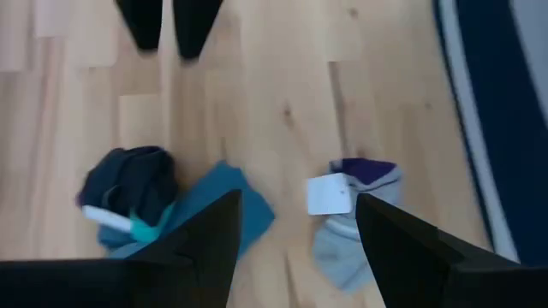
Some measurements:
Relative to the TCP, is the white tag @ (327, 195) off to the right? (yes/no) yes
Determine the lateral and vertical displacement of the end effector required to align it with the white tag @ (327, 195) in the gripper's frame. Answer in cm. 3.7 centimeters to the right, then 6.9 centimeters down
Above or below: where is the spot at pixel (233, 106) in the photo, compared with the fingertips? above
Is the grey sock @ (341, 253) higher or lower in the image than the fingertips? lower
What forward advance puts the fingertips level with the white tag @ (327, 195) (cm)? 13.2 centimeters
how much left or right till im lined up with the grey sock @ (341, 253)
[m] 0.047 meters to the right
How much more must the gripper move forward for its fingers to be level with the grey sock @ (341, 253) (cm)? 10.2 centimeters
